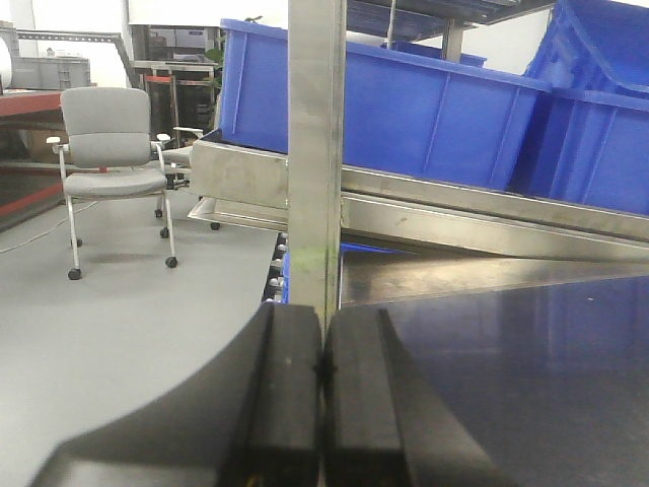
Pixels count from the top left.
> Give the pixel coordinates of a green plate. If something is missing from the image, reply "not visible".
not visible
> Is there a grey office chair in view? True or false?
True
